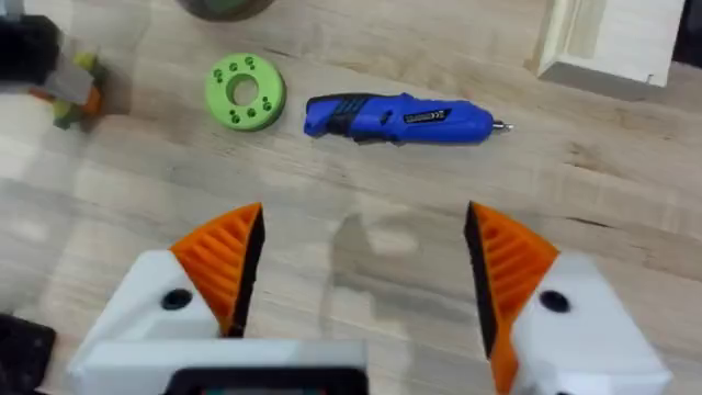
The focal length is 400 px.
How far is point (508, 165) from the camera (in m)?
0.458
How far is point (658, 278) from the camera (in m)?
0.442
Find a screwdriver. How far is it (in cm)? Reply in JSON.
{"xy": [400, 119], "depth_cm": 42.3}
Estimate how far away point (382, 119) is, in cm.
42.7
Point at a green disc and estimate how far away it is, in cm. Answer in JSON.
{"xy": [247, 92], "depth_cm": 47.2}
